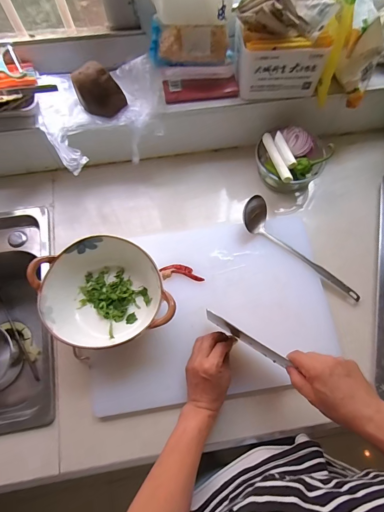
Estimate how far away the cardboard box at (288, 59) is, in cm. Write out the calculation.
Endpoints: (235, 50), (329, 50)
Actual span: about 17.7 cm
Apparent span = 329 - 235 = 94 px
Focal length: about 310 px
Depth = focal length * actual span / apparent span = 310 * 17.7 / 94 = 58.4 cm
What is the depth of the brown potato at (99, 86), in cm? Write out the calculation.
Endpoints: (80, 67), (115, 116)
Actual span: about 10.9 cm
Apparent span = sqrt((115 - 80)^2 + (116 - 67)^2) = 60 px
Depth = focal length * actual span / apparent span = 310 * 10.9 / 60 = 56.3 cm
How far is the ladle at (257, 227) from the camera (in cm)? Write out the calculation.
Endpoints: (251, 197), (355, 302)
Actual span: about 28.6 cm
Apparent span = sqrt((355 - 251)^2 + (302 - 197)^2) = 148 px
Depth = focal length * actual span / apparent span = 310 * 28.6 / 148 = 59.9 cm
